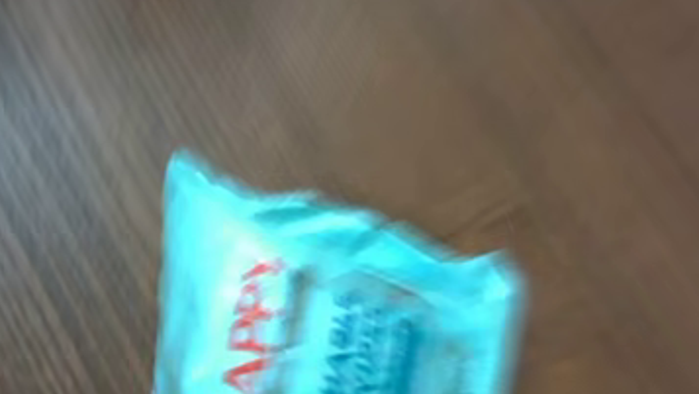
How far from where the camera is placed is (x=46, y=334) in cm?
11.8

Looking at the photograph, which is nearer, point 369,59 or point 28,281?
point 28,281

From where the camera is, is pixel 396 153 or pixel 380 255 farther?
pixel 396 153

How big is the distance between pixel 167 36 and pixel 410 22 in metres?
0.068

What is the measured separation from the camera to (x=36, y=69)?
133 mm

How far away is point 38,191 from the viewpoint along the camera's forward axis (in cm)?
12.5

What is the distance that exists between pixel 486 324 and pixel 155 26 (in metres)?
0.100

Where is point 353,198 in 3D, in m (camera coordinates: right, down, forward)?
(0.000, 0.000, 0.155)

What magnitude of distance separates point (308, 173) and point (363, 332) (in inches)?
2.23

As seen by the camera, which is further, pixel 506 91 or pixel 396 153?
pixel 506 91

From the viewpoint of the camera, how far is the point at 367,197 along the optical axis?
15.7 centimetres

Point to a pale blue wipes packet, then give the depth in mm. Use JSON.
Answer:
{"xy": [312, 387], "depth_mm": 98}

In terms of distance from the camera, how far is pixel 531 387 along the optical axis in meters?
0.159

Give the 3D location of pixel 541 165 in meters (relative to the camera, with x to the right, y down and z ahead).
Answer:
(0.051, -0.008, 0.182)

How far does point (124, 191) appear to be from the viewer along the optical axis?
0.436 ft

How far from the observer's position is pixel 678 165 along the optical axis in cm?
20.3

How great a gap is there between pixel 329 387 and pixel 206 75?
8.3cm

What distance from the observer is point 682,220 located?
0.197 meters
